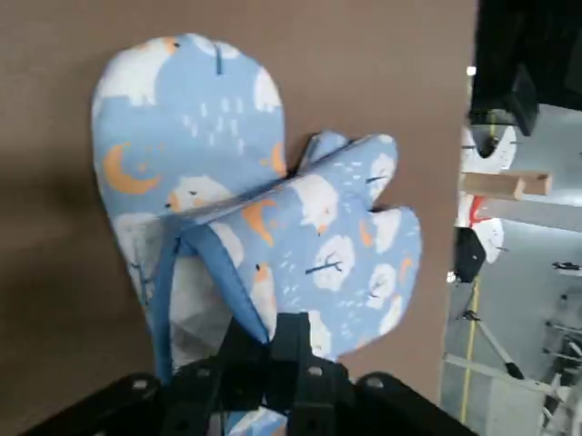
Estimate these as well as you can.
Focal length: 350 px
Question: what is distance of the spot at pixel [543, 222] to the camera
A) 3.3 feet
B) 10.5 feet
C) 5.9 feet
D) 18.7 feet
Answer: C

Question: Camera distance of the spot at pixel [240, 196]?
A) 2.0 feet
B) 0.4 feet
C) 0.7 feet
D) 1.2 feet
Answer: C

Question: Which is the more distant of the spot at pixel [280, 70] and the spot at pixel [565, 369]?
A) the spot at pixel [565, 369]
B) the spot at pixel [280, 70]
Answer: A

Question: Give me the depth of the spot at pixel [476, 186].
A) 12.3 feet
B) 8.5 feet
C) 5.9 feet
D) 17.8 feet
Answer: C

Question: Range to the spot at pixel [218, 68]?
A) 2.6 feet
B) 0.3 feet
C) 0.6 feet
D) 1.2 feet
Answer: C

